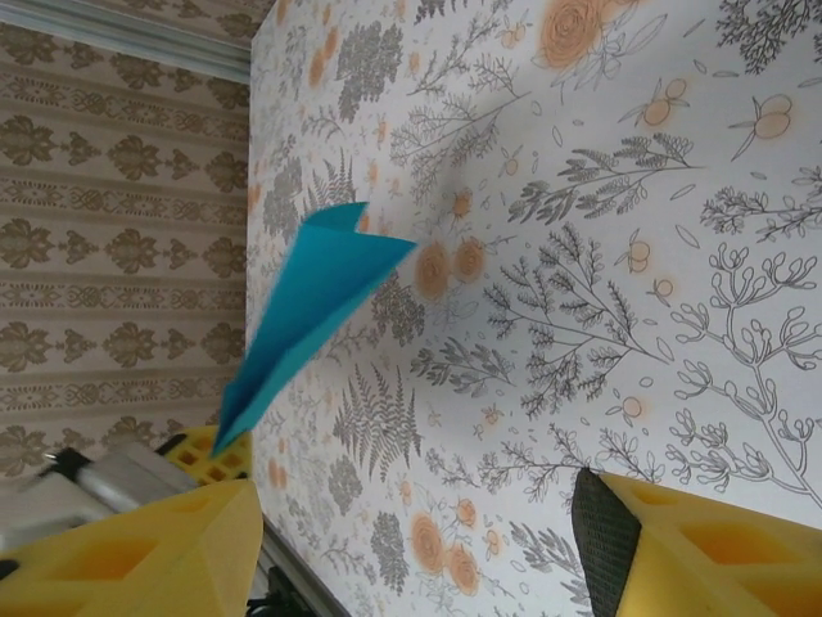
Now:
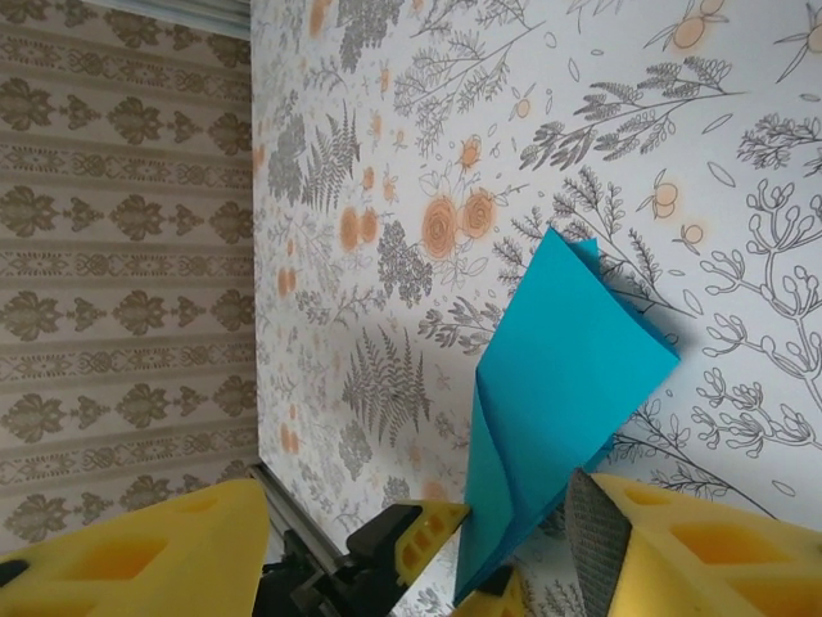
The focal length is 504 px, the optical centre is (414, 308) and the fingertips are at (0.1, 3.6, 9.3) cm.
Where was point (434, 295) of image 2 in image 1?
[426, 334]
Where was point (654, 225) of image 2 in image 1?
[630, 278]
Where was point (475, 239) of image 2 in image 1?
[466, 284]
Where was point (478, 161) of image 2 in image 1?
[469, 212]
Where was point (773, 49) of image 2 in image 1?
[727, 132]
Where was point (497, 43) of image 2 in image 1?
[488, 107]
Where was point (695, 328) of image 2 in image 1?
[667, 372]
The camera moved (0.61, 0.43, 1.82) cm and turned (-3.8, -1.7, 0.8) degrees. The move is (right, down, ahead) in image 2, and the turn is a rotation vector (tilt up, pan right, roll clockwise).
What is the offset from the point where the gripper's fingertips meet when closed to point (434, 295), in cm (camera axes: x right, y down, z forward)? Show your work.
Match in image 1: (426, 334)
Lens distortion: small
Without the rotation = (426, 334) rotated by (3.8, 1.7, -0.8) degrees = (441, 300)
Shift in x = 441 - 434 = 7 px, too small to triangulate
Depth ≈ 34.4 cm
Right of the camera = (x - centre x) * depth / focal length = (434 - 414) * 34.4 / 504 = 1.4 cm
Down from the camera = (y - centre y) * depth / focal length = (295 - 308) * 34.4 / 504 = -0.9 cm
Offset = (right, down, depth) - fingertips = (1.4, -0.9, 34.4) - (0.1, 3.6, 9.3) = (1.3, -4.5, 25.1) cm
Between the fingers? no
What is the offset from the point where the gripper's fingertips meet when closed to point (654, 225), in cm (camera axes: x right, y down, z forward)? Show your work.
Match in image 1: (630, 278)
Lens distortion: small, but there's too little parallax to triangulate reliably
Depth ≈ 20.4 cm
Right of the camera = (x - centre x) * depth / focal length = (654 - 414) * 20.4 / 504 = 9.7 cm
Down from the camera = (y - centre y) * depth / focal length = (225 - 308) * 20.4 / 504 = -3.4 cm
Offset = (right, down, depth) - fingertips = (9.7, -3.4, 20.4) - (0.1, 3.6, 9.3) = (9.6, -7.0, 11.1) cm
Between the fingers? no
